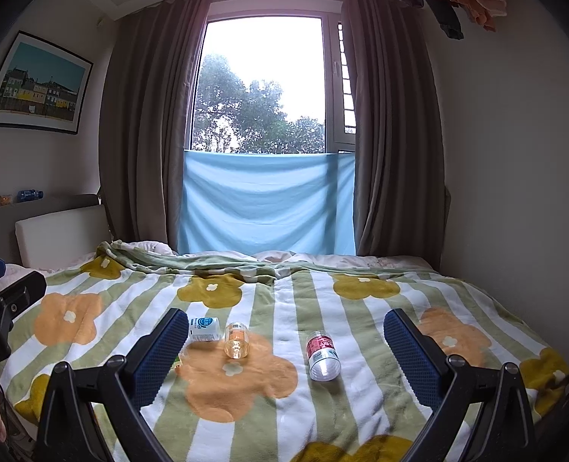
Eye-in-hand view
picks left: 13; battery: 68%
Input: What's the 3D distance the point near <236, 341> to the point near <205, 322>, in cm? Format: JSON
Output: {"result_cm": 9.6}
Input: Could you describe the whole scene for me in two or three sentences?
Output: A bed with a striped, flower-patterned cover fills the lower part of the view, with several small objects scattered on it and black gripper fingers reaching in. Behind it is a tall window with dark curtains on both sides, a blue cloth across its lower part and trees outside. A framed picture hangs on the left wall, and some clothing hangs at the top right.
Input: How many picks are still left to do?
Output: 13 picks
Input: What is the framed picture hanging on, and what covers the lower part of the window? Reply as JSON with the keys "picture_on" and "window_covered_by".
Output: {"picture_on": "left wall", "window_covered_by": "blue cloth"}
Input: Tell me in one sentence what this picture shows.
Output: A bedroom seen from just above a patterned bed, with a few small items lying on the covers and black gripper fingers in the foreground.
